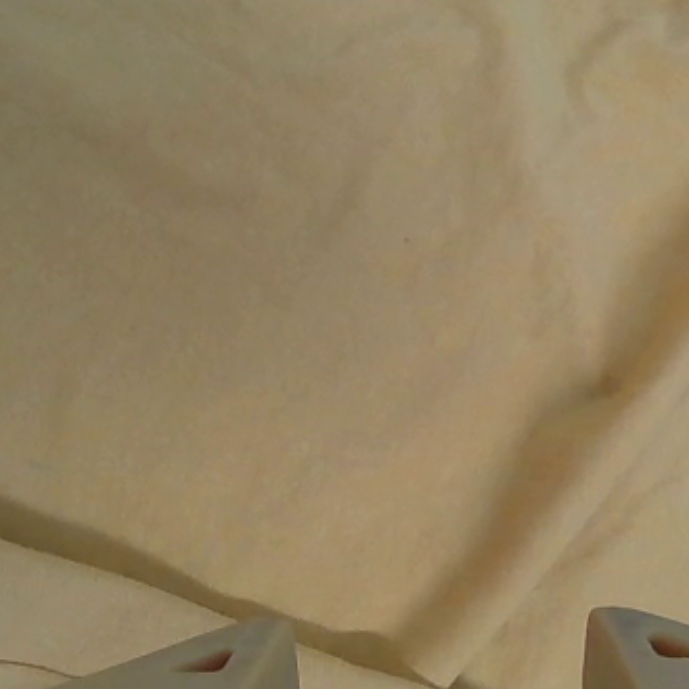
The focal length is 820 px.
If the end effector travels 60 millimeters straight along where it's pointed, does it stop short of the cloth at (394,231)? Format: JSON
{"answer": true}
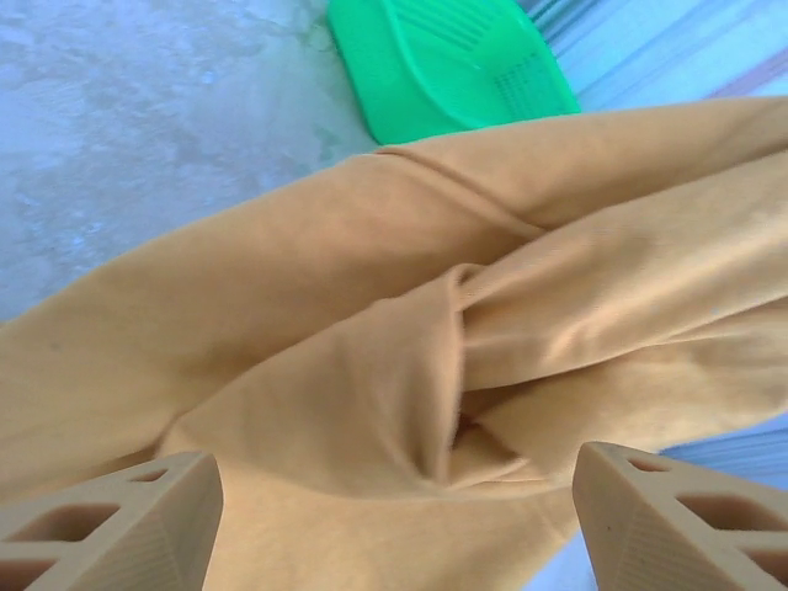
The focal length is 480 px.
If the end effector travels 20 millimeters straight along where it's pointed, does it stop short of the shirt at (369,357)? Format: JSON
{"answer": true}
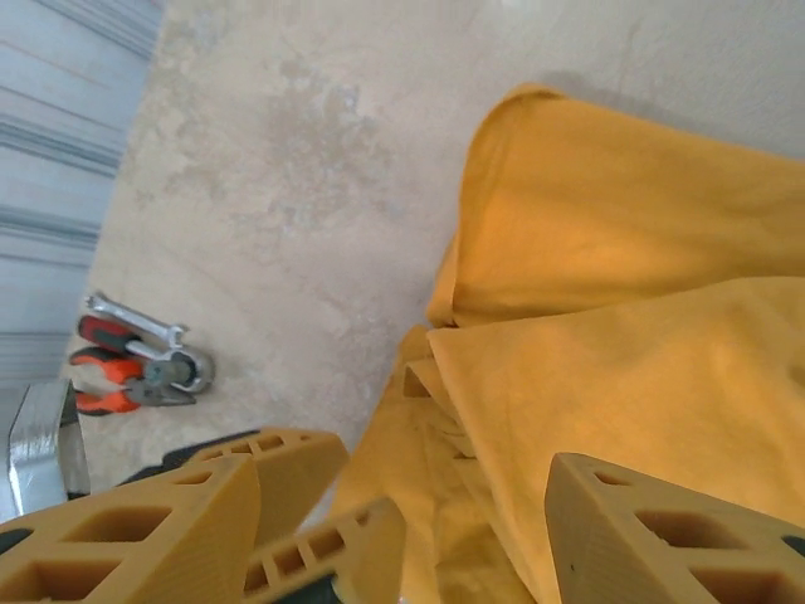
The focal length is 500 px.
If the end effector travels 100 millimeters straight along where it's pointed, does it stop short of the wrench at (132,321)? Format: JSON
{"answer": true}
